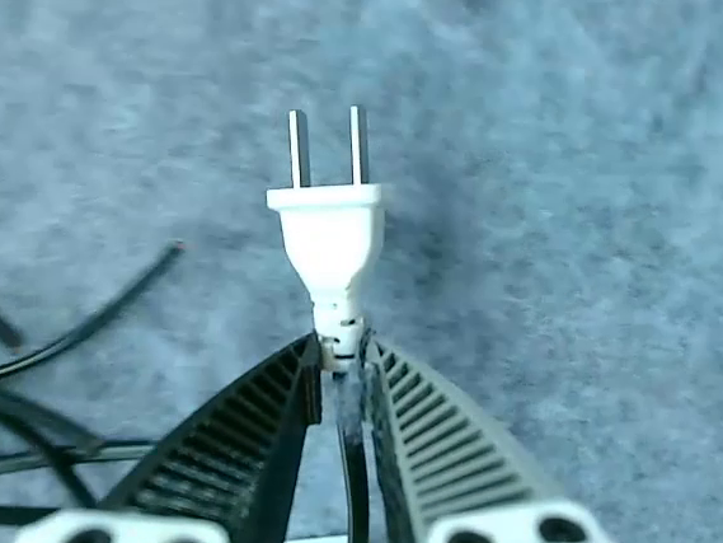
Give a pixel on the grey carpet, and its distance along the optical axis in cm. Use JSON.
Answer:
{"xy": [590, 159], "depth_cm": 12.2}

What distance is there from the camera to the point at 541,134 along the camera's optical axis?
12.2cm

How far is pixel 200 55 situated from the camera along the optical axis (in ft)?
0.413

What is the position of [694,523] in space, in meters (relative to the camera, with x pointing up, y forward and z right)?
(-0.064, 0.146, 0.084)

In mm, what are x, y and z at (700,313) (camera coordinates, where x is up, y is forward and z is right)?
(-9, 129, 76)

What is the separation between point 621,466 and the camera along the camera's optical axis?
14.3cm

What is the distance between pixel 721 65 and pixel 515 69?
1.57 inches

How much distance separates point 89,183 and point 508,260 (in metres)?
0.101

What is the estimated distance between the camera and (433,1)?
11.7 centimetres

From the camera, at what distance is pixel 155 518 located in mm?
77

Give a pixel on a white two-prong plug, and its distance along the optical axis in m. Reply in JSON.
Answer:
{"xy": [327, 229], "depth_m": 0.110}

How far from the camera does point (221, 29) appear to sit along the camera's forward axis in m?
0.124

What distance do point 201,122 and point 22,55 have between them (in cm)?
4.4

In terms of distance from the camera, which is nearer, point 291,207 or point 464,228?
point 291,207

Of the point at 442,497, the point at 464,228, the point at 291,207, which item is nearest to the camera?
the point at 442,497

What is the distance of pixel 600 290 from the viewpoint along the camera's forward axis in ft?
0.427

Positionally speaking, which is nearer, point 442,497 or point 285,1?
point 442,497

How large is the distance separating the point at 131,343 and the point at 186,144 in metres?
0.054

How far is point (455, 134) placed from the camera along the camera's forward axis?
124 mm
